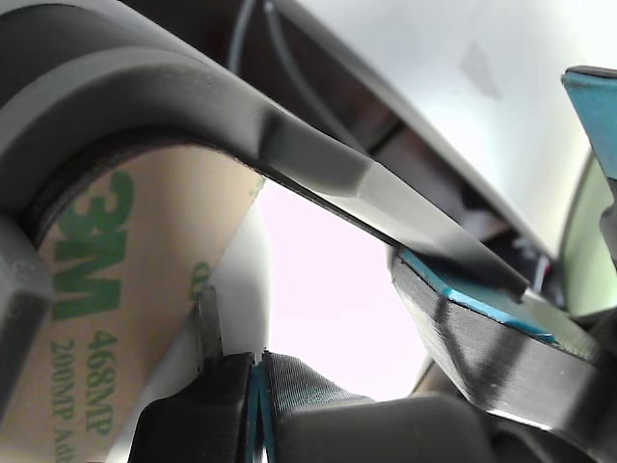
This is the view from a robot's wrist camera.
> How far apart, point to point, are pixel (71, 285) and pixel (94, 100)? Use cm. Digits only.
2.7
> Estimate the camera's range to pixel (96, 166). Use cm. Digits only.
8.7
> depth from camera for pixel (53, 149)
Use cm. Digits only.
8.6
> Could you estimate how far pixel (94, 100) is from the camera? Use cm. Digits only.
8.7
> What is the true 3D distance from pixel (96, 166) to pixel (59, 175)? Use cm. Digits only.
0.6
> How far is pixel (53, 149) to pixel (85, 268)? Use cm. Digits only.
1.8
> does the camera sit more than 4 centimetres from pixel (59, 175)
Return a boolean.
true
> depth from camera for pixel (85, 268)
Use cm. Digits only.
9.1
